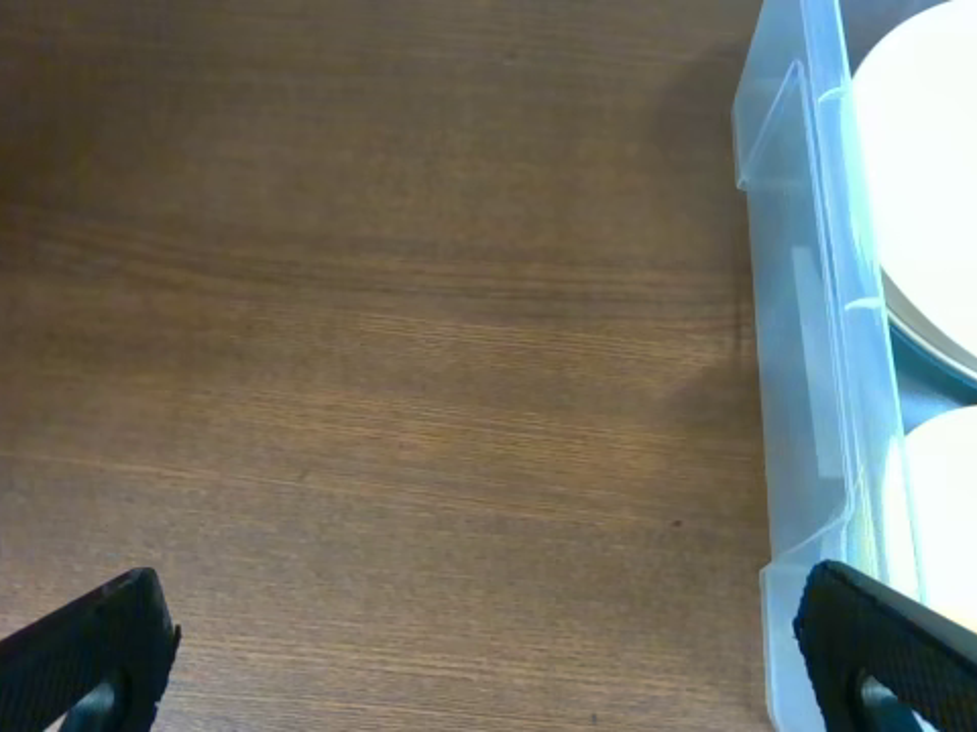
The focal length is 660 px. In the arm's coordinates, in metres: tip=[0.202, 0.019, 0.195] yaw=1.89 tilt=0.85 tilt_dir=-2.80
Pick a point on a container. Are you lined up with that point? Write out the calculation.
Container: pixel (831, 397)
Going straight down, the gripper lands at: (501, 630)
Gap right in the picture ≈ 0.105 m
Gap up in the picture ≈ 0.067 m
Picture right, in the arm's axes = (cos(yaw), sin(yaw)) = (cos(1.89), sin(1.89)) = (-0.314, 0.949)
Picture up, in the arm's axes = (-sin(yaw), cos(yaw)) = (-0.949, -0.314)
Move = gap right × picture right + gap up × picture up = 0.105 × (-0.314, 0.949) + 0.067 × (-0.949, -0.314) = (-0.097, 0.079) m
Target = tip + move = (0.202, 0.019) + (-0.097, 0.079) = (0.105, 0.098) m
Length of the move = √((-0.097)² + 0.079²) = 0.125 m
Lined up (within 0.02 m)? 0.125 ≥ 0.02, so no
